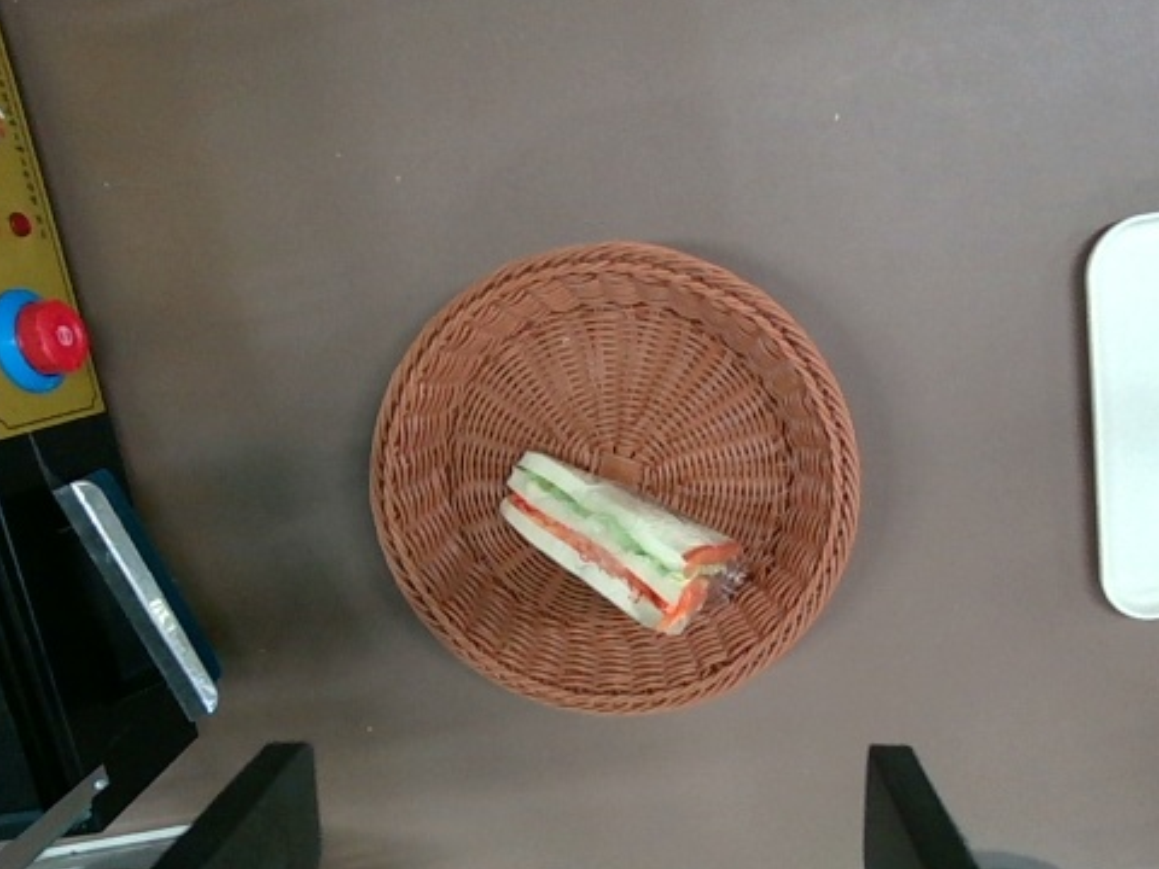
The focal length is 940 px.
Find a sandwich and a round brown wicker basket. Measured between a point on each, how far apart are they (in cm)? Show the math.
Sandwich: pixel (616, 541), depth ≈ 52.4 cm
Round brown wicker basket: pixel (493, 399), depth ≈ 58.7 cm
Offset in the image plane ≈ 11.6 cm
Depth offset = 58.7 − 52.4 = 6.3 cm
Total distance = √(offset in the image plane² + depth offset²) = √(11.6² + 6.3²) = 13.2 cm
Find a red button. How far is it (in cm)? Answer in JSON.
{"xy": [18, 225], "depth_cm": 52.9}
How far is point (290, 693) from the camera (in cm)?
65.8
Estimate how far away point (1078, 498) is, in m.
0.613
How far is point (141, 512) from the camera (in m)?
0.625
